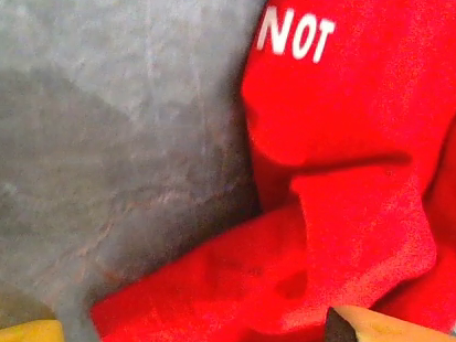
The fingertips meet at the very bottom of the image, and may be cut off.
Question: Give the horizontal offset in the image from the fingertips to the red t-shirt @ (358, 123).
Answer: right 43 mm

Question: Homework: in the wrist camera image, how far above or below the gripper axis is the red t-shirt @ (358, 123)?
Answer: up 33 mm

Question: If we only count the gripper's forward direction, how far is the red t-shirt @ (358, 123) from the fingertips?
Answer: 39 mm

